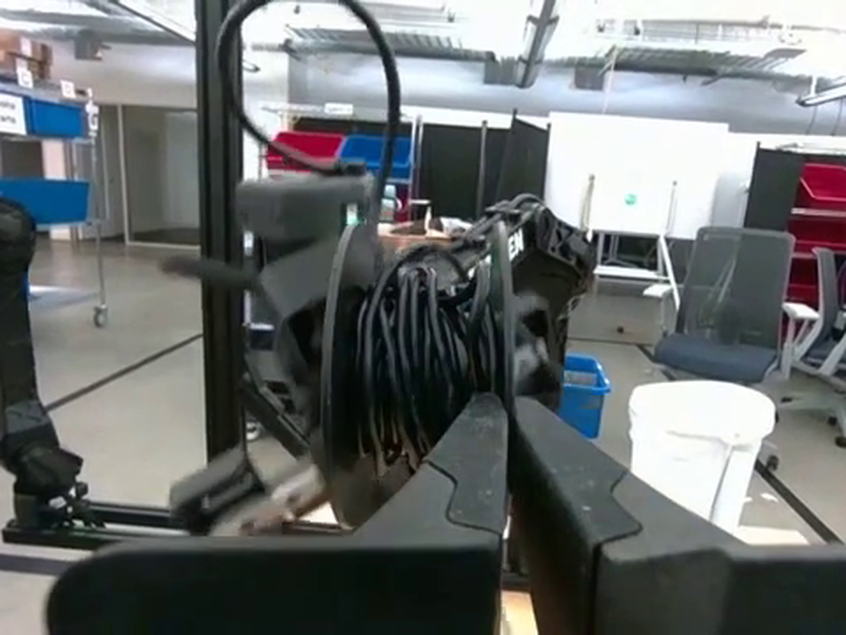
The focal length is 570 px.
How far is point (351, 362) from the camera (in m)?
0.124
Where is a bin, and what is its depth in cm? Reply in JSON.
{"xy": [829, 191], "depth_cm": 427.8}
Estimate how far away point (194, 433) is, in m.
2.696
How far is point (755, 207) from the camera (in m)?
4.262
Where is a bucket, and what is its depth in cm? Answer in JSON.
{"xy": [700, 420], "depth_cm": 169.5}
